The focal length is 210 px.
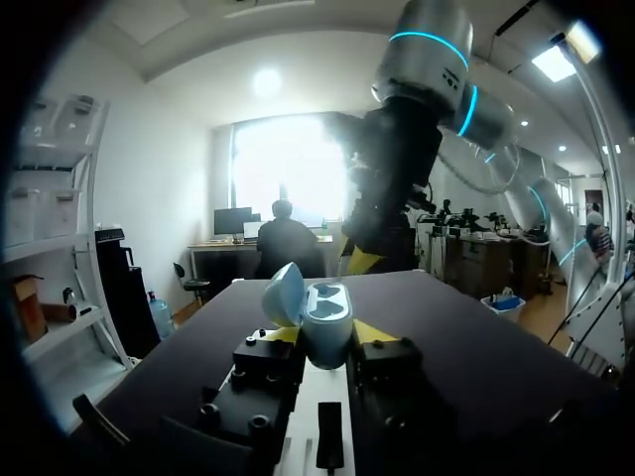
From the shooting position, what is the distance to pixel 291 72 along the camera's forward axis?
1710 mm

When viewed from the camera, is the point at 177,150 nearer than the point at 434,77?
No

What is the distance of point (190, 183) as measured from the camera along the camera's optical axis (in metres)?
2.22

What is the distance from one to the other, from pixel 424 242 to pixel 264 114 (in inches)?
114.88

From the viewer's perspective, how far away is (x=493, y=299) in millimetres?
1109

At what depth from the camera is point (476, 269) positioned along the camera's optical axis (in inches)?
56.48

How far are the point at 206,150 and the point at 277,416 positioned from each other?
11.073ft

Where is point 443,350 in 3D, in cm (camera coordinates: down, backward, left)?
(16.6, -25.4, -17.9)

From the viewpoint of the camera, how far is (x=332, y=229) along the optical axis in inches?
105.40

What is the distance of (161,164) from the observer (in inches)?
64.63

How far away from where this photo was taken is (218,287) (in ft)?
8.33

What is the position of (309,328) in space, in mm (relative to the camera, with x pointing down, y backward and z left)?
(41, -94, 9)

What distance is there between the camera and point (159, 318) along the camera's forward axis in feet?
3.89

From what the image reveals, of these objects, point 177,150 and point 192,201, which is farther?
point 192,201

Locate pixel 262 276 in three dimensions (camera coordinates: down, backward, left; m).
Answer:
(0.302, -1.805, 0.581)

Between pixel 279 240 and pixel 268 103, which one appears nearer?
pixel 279 240

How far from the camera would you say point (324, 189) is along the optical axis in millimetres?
2824

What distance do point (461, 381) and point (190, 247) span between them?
260.8cm

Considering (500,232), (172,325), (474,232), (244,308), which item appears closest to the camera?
(244,308)

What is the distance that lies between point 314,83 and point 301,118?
76.6cm

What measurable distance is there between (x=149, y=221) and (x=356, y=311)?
2.20m

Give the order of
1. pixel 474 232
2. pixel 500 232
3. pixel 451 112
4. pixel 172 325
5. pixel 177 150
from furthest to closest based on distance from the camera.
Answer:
1. pixel 177 150
2. pixel 474 232
3. pixel 500 232
4. pixel 172 325
5. pixel 451 112

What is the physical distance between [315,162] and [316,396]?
2.91 metres
